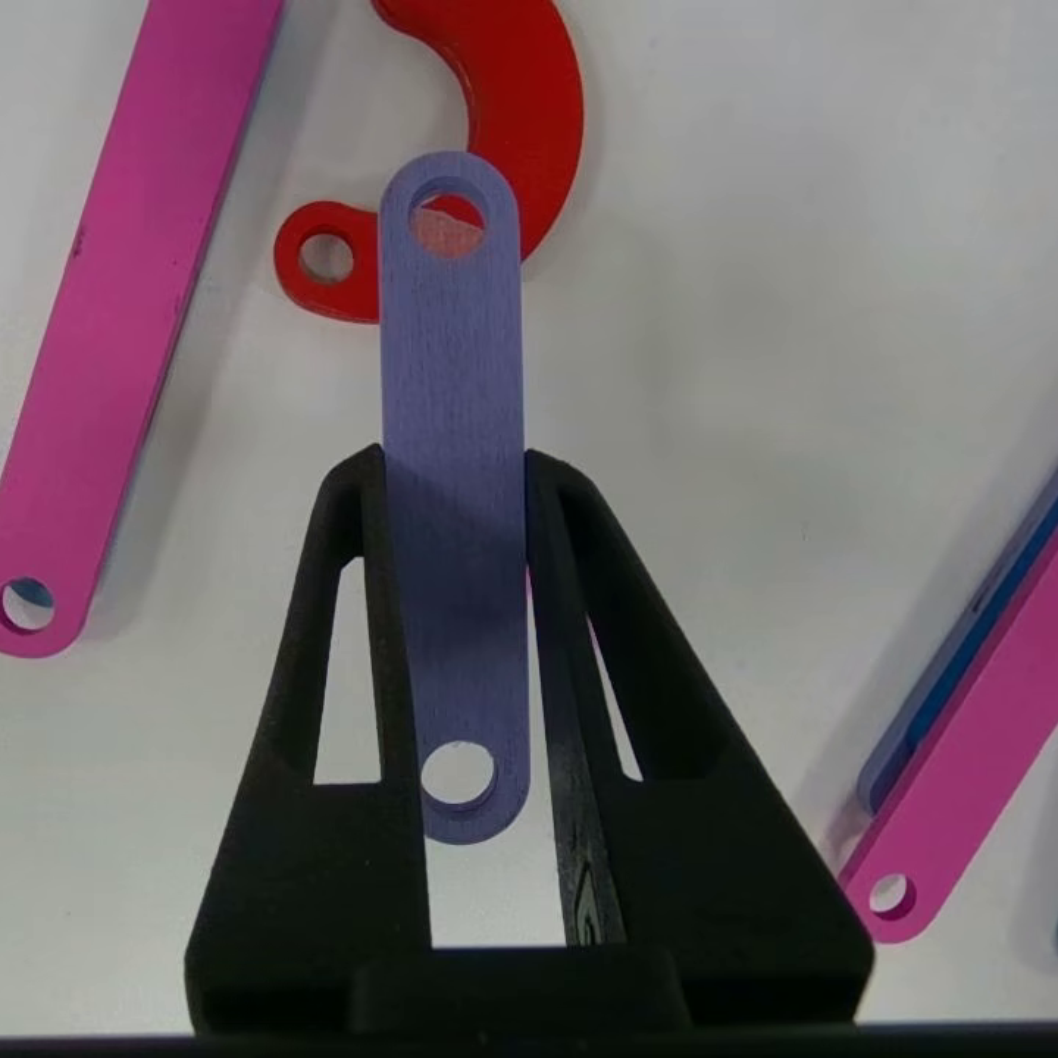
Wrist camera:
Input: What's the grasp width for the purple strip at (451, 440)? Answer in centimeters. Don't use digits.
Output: Two centimetres
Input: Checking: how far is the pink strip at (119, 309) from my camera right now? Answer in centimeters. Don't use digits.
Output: Fifteen centimetres
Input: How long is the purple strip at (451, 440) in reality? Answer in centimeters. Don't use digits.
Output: Nine centimetres
